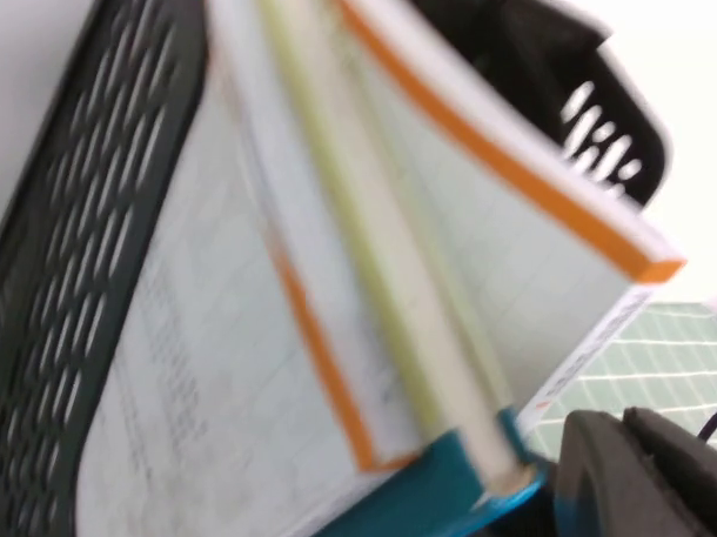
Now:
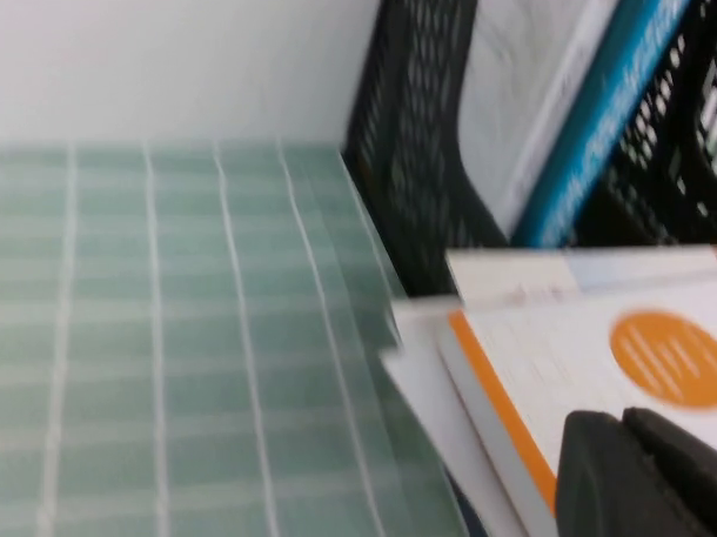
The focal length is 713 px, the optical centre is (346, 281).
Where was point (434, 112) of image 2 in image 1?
[66, 422]
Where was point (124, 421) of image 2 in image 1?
out of view
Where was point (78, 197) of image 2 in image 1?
out of view
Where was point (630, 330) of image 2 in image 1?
out of view
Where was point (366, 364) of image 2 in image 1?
out of view
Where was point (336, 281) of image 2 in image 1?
out of view
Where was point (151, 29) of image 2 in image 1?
out of view
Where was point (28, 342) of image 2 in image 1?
out of view
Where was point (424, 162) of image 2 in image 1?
[47, 473]
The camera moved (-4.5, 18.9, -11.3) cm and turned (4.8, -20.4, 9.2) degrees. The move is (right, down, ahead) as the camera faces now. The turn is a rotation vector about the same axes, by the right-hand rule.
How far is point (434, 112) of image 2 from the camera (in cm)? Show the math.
Same point in image 1: (66, 422)
Lens distortion: small
With the camera's turn undone = (66, 422) rotated by (-4.8, 20.4, -9.2) degrees = (358, 496)
Disparity in y = 496 - 112 = 384 px
Pixels from centre = 496 - 281 = 215 px
Depth = (focal length * move down - pixels from centre * move ahead) / disparity = (713 * 18.9 - 215 * (-11.3)) / 384 = (13475.7 - (-2429.5)) / 384 = 15905.2 / 384 = 41.4 cm
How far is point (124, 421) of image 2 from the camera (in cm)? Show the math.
Same point in image 1: out of view, so can't triangulate
Depth by eye ≈ 35.9 cm
